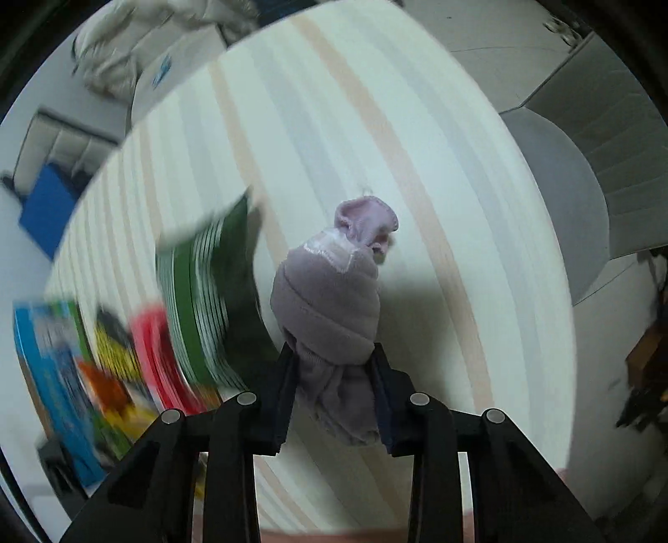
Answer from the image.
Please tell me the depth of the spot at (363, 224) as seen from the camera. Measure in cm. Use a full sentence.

The distance between the lens and the spot at (363, 224) is 10.5 centimetres.

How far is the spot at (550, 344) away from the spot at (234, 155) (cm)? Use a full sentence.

In the real scene, the spot at (550, 344) and the spot at (234, 155) are separated by 22.1 centimetres, point to point.

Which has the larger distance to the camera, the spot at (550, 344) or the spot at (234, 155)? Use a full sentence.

Comparing how far the spot at (550, 344) and the spot at (234, 155) are from the camera, the farther is the spot at (234, 155).

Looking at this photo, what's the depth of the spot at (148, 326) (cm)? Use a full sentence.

The image puts the spot at (148, 326) at a depth of 13.6 centimetres.

